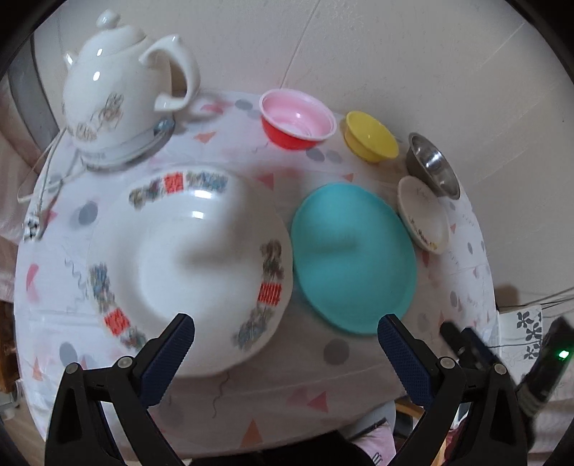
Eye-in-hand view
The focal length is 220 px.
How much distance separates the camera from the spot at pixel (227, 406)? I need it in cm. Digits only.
18.0
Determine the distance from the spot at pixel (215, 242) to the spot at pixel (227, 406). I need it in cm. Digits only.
17.8
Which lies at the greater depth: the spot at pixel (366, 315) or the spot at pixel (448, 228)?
spot at pixel (448, 228)
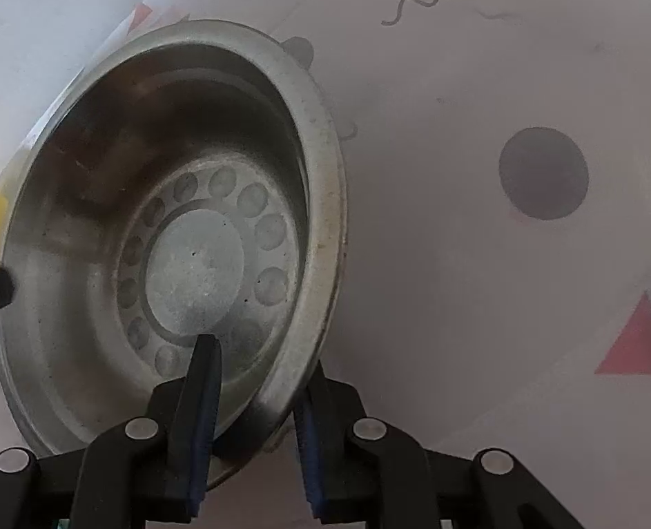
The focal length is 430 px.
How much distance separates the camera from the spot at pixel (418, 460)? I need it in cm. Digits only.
7.4
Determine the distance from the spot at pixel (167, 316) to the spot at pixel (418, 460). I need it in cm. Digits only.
12.3
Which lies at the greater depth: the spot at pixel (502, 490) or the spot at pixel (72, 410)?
spot at pixel (72, 410)
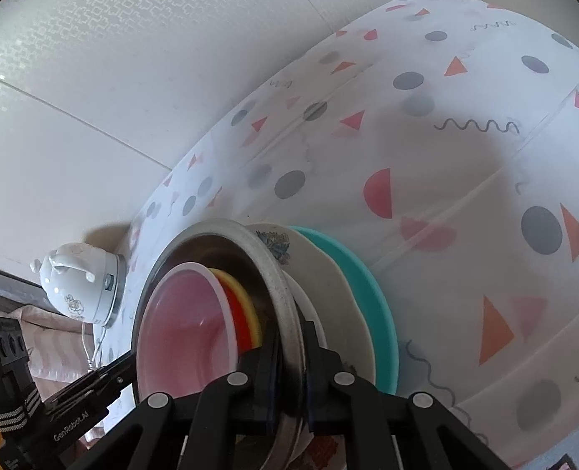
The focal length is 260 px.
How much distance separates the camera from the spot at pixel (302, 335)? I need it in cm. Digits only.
9.5
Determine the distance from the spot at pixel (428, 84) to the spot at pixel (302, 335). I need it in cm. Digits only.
22.8
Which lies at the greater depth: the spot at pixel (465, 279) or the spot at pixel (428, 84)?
spot at pixel (428, 84)
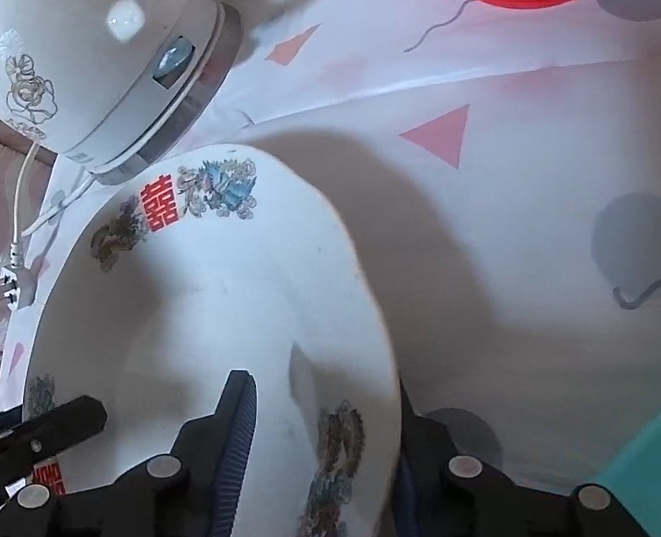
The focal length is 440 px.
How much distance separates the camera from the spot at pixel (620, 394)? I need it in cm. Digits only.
9.4
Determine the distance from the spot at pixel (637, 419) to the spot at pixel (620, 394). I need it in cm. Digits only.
0.9
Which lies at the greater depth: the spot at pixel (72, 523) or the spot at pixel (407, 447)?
spot at pixel (407, 447)
